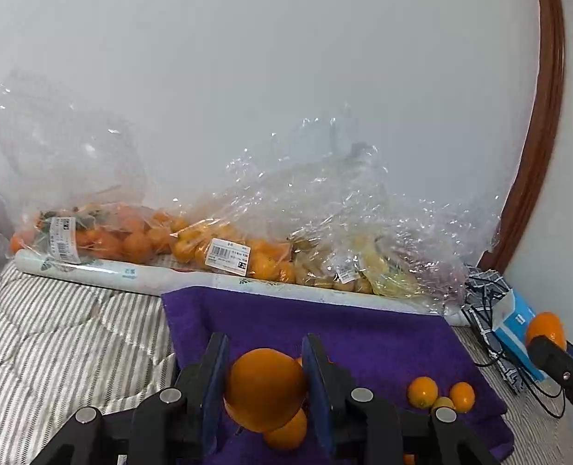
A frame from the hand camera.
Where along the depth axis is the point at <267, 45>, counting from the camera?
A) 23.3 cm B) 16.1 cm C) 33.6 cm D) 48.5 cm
C
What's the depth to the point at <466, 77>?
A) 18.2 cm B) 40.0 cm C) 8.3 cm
B
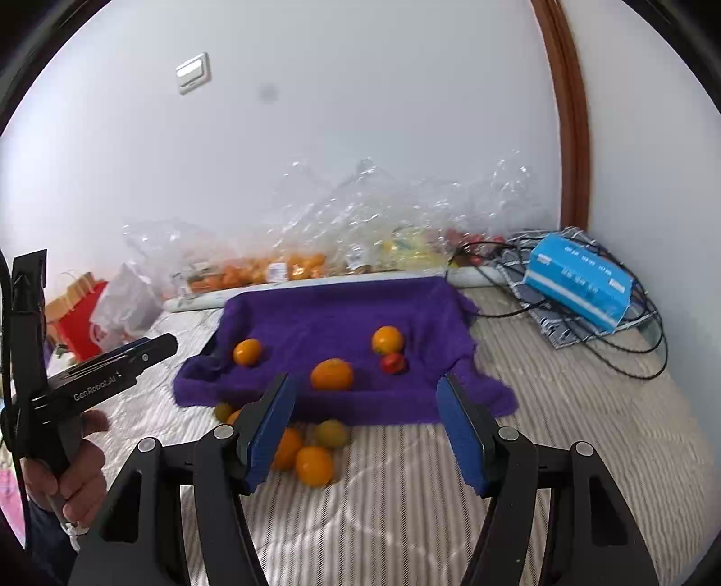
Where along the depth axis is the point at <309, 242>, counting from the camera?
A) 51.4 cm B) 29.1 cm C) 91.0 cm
A
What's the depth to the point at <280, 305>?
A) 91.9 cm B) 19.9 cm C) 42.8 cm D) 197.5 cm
C
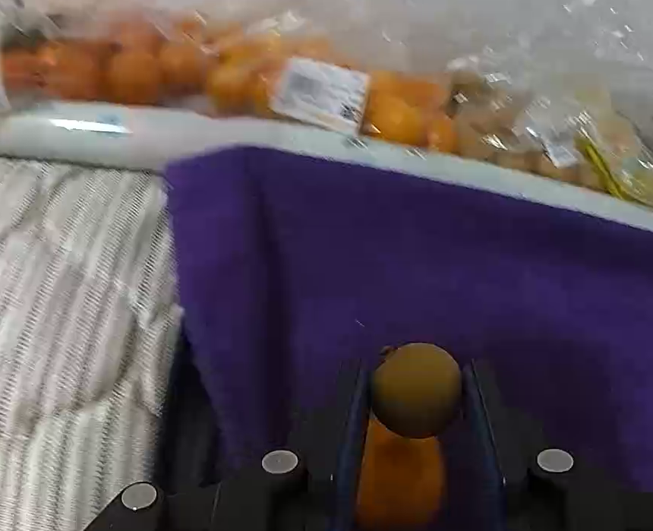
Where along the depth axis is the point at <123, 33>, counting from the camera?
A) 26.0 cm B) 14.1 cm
A
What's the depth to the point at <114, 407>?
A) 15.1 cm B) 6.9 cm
A
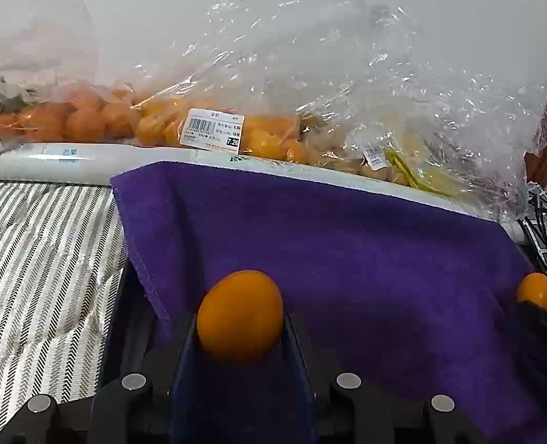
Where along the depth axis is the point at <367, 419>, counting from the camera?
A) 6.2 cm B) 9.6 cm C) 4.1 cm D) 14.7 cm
A
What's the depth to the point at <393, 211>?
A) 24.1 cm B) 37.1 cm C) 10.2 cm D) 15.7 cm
A
